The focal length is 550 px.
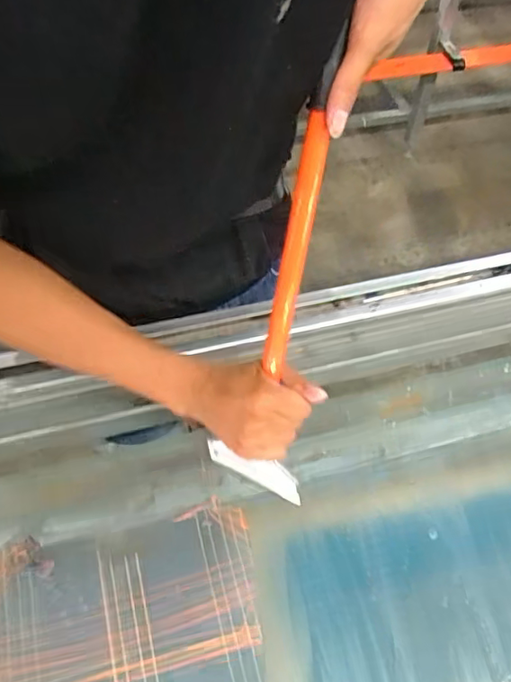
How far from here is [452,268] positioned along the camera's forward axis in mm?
703

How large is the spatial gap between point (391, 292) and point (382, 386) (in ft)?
0.445

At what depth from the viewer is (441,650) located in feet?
1.493

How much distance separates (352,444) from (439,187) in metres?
1.573

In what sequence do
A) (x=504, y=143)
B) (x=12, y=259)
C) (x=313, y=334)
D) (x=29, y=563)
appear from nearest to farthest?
(x=12, y=259) → (x=29, y=563) → (x=313, y=334) → (x=504, y=143)

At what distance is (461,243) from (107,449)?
1.429 meters

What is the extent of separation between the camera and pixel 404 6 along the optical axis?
15.42 inches

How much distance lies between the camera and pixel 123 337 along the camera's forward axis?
0.493m

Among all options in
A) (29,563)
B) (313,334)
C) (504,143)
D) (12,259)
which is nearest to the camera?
(12,259)

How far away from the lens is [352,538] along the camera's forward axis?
51.0cm

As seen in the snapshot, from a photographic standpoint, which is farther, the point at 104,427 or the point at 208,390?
the point at 104,427

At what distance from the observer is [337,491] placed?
21.21 inches

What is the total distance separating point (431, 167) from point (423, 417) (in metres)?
1.576

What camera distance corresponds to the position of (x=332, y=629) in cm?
46.4

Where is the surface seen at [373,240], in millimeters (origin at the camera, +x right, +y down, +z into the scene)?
(377, -315, 1775)

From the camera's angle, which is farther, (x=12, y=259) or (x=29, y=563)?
(x=29, y=563)

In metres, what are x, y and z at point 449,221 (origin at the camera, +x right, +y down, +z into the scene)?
(0.641, -0.390, 1.840)

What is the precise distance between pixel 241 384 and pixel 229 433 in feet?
0.151

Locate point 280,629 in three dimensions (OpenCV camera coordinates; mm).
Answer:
(22, 254, 466)

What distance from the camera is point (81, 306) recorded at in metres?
0.475

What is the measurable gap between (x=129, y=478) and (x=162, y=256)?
23.1 cm

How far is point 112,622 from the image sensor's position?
1.525ft

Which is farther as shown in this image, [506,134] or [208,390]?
[506,134]
